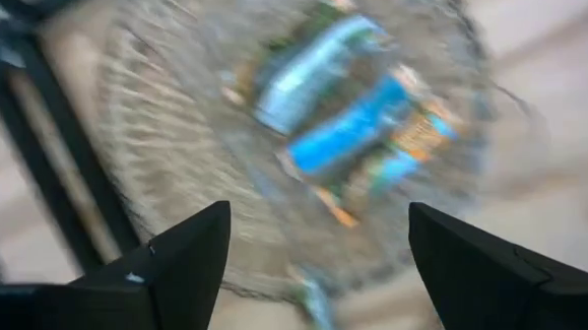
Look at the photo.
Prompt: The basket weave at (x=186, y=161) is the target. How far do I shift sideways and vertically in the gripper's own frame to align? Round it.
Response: Left: 12 cm / down: 6 cm.

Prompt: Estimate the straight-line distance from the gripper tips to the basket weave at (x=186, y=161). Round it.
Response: Approx. 25 cm.

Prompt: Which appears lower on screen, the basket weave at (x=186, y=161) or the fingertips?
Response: The fingertips.

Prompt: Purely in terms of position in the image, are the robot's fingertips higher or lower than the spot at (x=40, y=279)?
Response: Higher.

